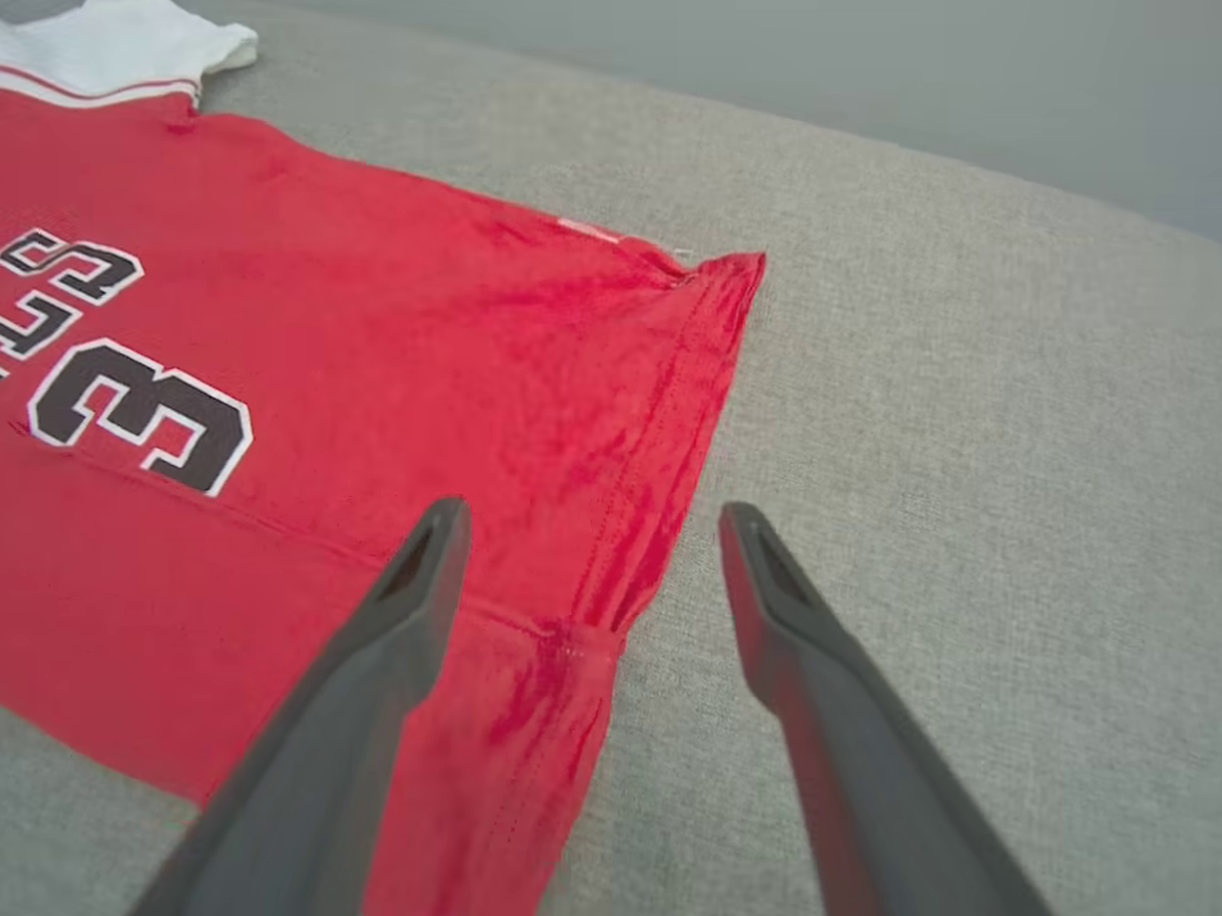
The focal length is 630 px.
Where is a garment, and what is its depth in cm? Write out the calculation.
Position in the image: (391, 358)
Edge pixels: (54, 735), (312, 149)
Size in the image = √((312 - 54)² + (735 - 149)²) = 640 px
Physical size ≈ 24.7 cm
Depth = focal length · physical size / size in the image = 630 · 24.7 / 640 = 24.3 cm
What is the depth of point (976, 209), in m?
0.301
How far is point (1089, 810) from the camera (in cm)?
18.7
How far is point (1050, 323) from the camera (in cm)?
26.7
